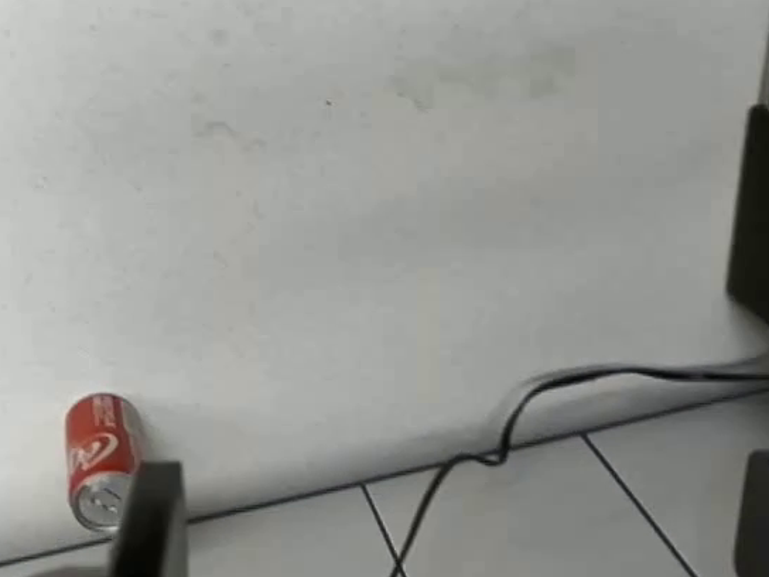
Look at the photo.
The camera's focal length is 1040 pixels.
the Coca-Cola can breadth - 5.0cm
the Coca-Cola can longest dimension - 10.5cm
